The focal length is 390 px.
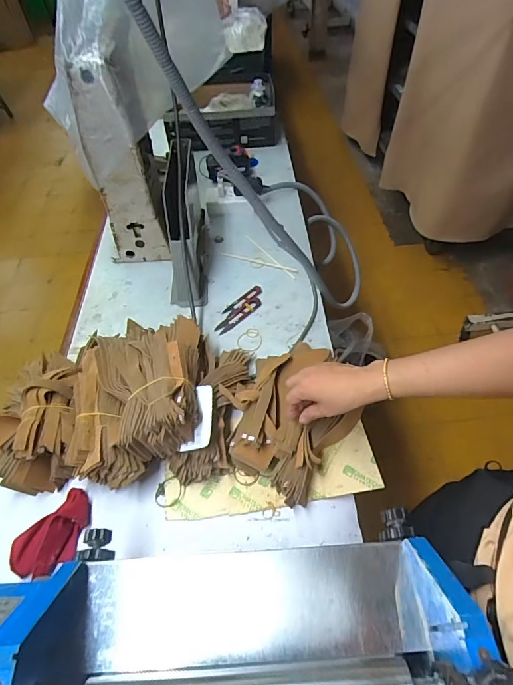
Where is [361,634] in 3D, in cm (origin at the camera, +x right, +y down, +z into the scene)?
(9.6, 26.7, 36.0)

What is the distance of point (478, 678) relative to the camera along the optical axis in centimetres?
25.8

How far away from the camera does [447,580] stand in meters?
0.326

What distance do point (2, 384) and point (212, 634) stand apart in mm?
1631

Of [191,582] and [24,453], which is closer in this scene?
[191,582]

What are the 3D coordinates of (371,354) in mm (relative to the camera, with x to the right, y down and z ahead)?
(403, 43, 1375)

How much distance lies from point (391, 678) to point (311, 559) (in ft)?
0.365

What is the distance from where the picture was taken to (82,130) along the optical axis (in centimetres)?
68.2

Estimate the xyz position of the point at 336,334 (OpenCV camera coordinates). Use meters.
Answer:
(0.284, -0.030, 1.397)

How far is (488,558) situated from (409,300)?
152.4 cm

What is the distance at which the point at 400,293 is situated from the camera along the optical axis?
177.3 centimetres

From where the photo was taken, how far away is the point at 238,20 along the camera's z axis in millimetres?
1371

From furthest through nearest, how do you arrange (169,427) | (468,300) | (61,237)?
(61,237)
(468,300)
(169,427)

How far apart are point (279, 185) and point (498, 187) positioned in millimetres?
1169

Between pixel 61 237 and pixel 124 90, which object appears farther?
pixel 61 237

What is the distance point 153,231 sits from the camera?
0.844 metres

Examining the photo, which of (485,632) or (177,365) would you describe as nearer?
(485,632)

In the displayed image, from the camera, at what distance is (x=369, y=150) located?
7.782 feet

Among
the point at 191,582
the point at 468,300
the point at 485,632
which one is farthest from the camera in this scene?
the point at 468,300

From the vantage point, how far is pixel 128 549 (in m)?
0.532

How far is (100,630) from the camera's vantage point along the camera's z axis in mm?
374

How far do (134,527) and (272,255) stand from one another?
59.9 cm

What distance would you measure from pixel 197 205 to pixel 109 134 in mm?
344
